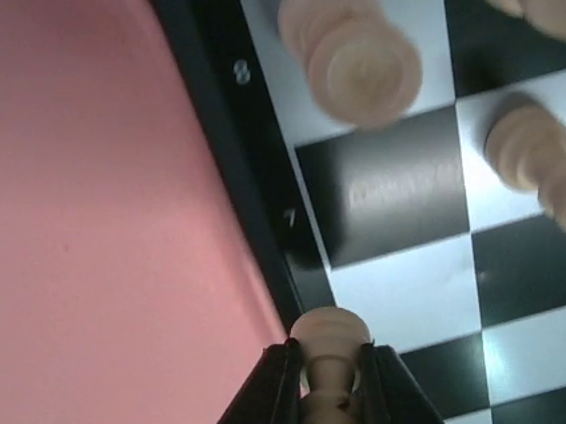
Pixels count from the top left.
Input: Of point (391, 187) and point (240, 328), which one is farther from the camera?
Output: Point (240, 328).
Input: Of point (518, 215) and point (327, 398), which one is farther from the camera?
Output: Point (518, 215).
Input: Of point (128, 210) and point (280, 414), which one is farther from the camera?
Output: Point (128, 210).
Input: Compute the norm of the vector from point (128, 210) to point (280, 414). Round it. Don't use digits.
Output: Seven centimetres.
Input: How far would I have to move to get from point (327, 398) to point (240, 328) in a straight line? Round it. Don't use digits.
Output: Six centimetres.
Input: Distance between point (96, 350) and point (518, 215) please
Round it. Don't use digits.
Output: Eleven centimetres.
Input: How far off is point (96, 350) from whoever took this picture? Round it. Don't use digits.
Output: Fourteen centimetres.
